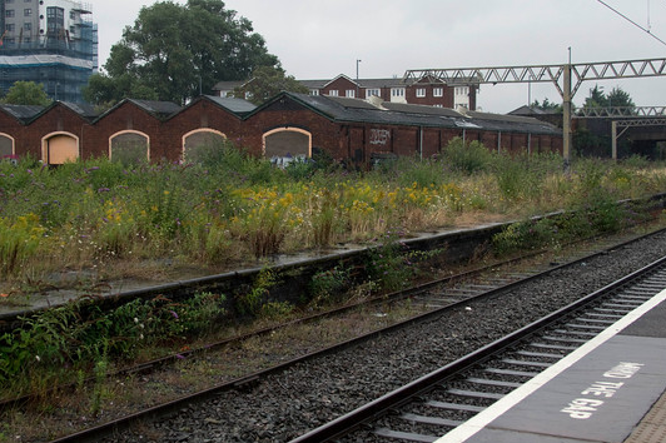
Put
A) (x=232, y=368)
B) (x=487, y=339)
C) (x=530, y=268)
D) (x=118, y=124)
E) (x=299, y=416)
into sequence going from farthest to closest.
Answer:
1. (x=118, y=124)
2. (x=530, y=268)
3. (x=487, y=339)
4. (x=232, y=368)
5. (x=299, y=416)

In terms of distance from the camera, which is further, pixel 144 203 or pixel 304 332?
pixel 144 203

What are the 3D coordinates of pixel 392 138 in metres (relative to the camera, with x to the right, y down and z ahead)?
(3.21, -4.51, 45.21)

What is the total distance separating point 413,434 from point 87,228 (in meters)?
6.26

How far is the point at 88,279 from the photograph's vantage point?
8183mm

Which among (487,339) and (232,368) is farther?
(487,339)

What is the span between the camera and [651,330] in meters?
10.1

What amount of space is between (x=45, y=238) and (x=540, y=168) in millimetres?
20774

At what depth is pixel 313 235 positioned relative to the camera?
517 inches

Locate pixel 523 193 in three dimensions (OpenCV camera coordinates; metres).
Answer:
(5.38, -0.80, 23.68)

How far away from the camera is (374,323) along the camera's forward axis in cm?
1040

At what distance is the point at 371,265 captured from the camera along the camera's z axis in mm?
12558

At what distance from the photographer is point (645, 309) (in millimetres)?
11546

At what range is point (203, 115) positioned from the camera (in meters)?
46.4

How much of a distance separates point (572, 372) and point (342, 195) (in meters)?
8.65

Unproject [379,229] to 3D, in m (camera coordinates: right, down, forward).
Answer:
(0.81, 0.14, 14.41)

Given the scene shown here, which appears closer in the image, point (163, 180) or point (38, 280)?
point (38, 280)

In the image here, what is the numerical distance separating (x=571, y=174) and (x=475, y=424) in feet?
85.0

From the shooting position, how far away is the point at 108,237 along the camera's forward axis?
10.7 m

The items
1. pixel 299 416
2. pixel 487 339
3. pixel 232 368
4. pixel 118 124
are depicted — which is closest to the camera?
pixel 299 416

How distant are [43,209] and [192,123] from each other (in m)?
35.4

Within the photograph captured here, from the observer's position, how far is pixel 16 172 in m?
14.0

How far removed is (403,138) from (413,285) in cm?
3332
